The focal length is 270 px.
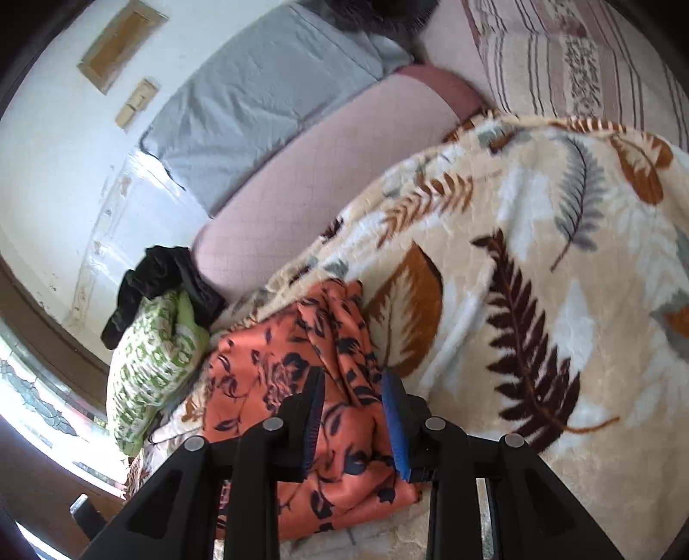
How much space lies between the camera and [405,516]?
5.48 inches

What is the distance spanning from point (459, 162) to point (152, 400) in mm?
793

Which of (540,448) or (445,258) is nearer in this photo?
(540,448)

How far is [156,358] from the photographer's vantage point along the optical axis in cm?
44.0

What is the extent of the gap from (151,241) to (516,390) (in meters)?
1.013

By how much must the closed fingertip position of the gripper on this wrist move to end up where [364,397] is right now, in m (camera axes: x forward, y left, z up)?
(0.056, -0.009, -0.032)

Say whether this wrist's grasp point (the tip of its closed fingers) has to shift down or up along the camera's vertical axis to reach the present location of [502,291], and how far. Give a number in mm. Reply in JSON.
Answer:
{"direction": "up", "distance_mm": 47}

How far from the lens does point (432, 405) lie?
0.619 ft

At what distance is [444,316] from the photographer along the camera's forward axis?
235mm

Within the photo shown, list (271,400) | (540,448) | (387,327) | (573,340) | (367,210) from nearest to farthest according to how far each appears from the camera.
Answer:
(540,448) < (573,340) < (271,400) < (387,327) < (367,210)

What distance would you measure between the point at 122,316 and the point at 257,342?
0.521 metres

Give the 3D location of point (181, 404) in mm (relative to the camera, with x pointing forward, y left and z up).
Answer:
(465, 368, -223)

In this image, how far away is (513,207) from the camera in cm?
23.5

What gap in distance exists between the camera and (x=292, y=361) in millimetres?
228

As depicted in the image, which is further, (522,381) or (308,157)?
(308,157)

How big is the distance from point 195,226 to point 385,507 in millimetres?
870

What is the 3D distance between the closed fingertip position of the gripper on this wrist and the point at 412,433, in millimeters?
58

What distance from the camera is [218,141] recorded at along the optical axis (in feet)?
1.585

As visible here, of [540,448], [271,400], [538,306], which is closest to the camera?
[540,448]

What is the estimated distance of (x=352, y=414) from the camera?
0.164m

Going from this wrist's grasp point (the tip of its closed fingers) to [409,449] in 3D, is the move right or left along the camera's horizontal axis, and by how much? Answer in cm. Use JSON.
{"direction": "right", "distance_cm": 1.7}

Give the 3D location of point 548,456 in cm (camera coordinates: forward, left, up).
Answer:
(10.7, -12.2, -9.4)

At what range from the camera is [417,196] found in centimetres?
37.0

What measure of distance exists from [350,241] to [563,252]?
12.18 inches

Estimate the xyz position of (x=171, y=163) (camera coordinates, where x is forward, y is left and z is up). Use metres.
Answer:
(0.497, 0.462, 0.361)

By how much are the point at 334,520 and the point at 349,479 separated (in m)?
0.045

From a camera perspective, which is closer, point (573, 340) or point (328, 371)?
point (573, 340)
